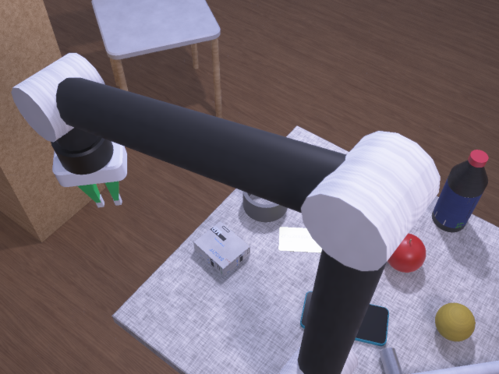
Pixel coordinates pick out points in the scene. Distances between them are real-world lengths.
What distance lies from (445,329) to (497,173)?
153.8 centimetres

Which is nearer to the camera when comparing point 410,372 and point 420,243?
point 410,372

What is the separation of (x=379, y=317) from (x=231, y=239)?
0.977ft

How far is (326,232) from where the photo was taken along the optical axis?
0.427 metres

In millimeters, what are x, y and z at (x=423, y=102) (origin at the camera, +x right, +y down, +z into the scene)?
(802, -389, 2493)

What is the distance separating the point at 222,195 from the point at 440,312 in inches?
52.55

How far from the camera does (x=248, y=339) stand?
36.16 inches

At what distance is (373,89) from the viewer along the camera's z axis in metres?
2.548

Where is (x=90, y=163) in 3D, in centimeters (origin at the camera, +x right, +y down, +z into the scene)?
(-21.3, -3.2, 72.3)

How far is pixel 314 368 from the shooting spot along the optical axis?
0.661 meters

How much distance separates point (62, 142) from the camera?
697 mm

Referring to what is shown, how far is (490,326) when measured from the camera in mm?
933

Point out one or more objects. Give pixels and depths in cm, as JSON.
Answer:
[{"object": "card", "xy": [297, 240], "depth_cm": 104.3}, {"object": "ball", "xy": [454, 322], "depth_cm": 87.5}]

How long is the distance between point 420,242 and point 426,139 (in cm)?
148.3

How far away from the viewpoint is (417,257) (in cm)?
95.4

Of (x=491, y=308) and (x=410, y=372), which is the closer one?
(x=410, y=372)

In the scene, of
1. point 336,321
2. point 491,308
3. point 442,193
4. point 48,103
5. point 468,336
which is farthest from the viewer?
point 442,193

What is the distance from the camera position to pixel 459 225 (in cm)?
103.8
